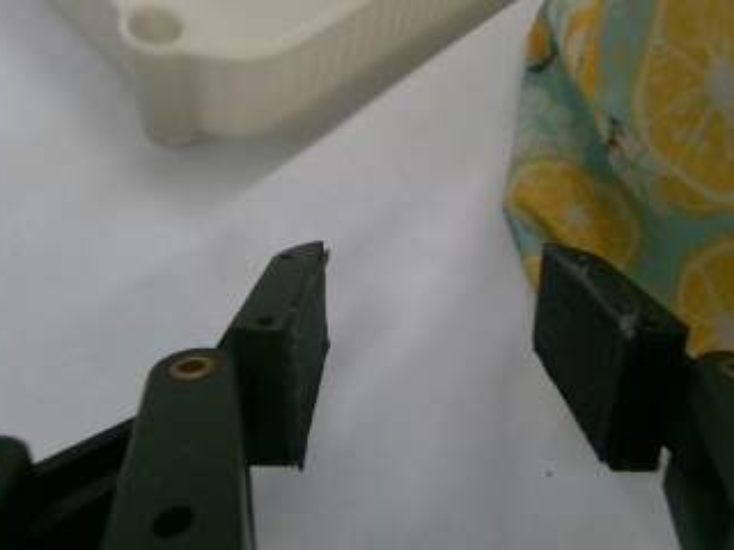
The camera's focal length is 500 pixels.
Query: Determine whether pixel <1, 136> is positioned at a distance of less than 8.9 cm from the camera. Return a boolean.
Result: False
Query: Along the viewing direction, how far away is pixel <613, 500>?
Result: 14.4 cm.
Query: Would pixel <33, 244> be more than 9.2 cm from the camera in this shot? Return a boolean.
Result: True
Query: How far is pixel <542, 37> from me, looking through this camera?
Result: 20.3 cm.
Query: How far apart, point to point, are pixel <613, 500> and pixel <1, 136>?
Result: 20.7 cm.
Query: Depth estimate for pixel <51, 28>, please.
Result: 16.1 cm.
